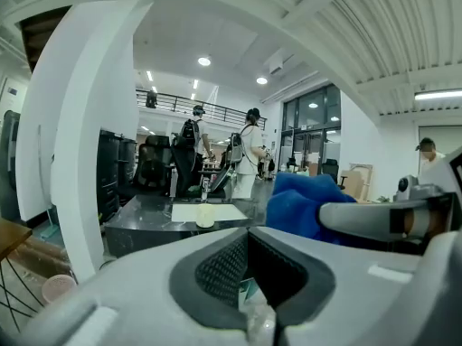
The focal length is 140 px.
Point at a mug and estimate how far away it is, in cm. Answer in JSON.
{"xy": [204, 216], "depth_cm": 58.2}
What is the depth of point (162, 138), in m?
1.694
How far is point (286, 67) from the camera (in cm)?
522.9
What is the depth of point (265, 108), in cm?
768.7
